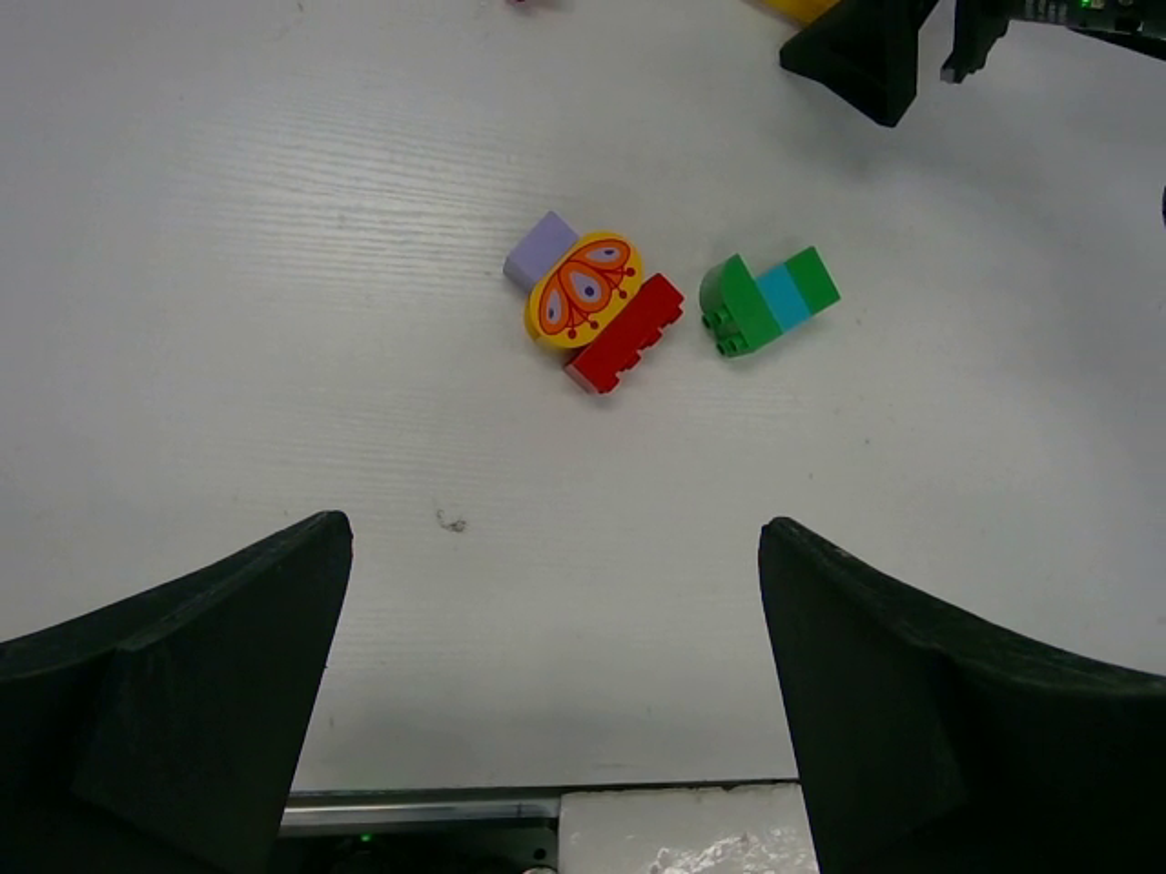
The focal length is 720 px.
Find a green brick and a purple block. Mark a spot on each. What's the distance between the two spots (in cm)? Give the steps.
Green brick: pixel (820, 292), depth ~ 36.2 cm
Purple block: pixel (549, 241), depth ~ 33.8 cm
Gap in the image plane ~ 13.9 cm
Depth gap = 36.2 - 33.8 = 2.4 cm
Straight-line distance = sqrt(gap in the image plane**2 + depth gap**2) = sqrt(13.9**2 + 2.4**2) = 14.1 cm
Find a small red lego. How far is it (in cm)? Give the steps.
Location: (613, 354)
Edges: (580, 385), (674, 289)
Span in the image = sqrt((674 - 580)**2 + (385 - 289)**2) = 134 px
True span ~ 6.6 cm
Distance from the camera = focal length * true span / span in the image = 720 * 6.6 / 134 = 35.5 cm
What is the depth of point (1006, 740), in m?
0.06
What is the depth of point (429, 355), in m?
0.36
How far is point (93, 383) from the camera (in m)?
0.33
